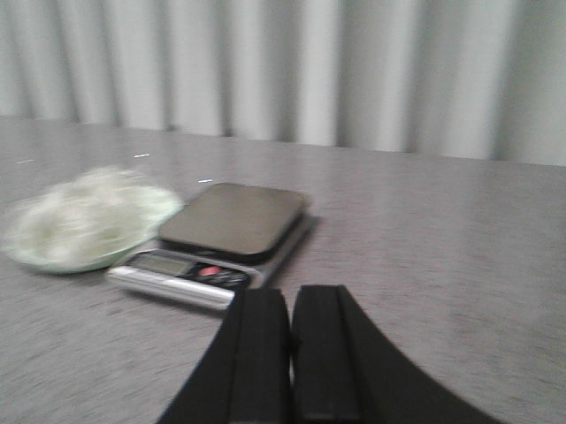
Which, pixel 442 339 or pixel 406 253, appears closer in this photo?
pixel 442 339

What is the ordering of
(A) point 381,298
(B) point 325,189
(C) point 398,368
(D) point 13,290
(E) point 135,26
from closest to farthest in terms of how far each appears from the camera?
(C) point 398,368, (A) point 381,298, (D) point 13,290, (B) point 325,189, (E) point 135,26

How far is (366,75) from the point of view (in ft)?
2.410

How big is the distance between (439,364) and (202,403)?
0.304 meters

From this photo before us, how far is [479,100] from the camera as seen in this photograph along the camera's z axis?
669 millimetres

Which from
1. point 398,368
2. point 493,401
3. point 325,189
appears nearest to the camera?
point 398,368

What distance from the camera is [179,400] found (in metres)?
0.069

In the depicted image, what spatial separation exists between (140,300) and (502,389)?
0.307 m

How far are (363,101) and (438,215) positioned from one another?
0.296 m

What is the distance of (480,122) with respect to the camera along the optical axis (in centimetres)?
68.0

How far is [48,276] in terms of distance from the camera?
45.4 centimetres

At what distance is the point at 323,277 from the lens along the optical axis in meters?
0.429

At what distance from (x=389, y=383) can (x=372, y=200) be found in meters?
0.519

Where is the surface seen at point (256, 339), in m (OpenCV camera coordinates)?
(-0.005, 0.027, 0.087)

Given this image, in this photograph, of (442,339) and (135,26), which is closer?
(442,339)

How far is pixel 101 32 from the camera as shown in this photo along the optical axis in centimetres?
91.8

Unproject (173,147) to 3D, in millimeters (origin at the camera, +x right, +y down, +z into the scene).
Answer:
(-200, -101, 818)

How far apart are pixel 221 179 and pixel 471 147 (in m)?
0.401

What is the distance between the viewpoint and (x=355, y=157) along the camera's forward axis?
0.730m

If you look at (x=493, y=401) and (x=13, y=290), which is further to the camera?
(x=13, y=290)

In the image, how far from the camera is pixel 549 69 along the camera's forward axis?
628mm

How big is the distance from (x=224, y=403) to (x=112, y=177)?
506mm

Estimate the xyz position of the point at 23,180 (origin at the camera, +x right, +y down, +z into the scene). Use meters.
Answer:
(-0.410, -0.034, 0.701)
